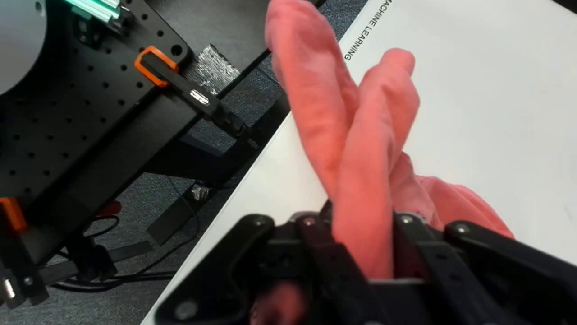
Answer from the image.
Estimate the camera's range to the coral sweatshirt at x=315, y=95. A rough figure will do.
0.14 m.
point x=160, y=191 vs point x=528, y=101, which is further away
Point x=160, y=191.
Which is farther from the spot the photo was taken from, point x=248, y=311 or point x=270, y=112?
Point x=270, y=112.
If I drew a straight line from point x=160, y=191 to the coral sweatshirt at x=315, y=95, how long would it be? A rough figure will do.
1.08 m.
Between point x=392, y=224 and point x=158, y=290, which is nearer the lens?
Point x=392, y=224.
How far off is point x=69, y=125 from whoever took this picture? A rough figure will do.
0.34 m.
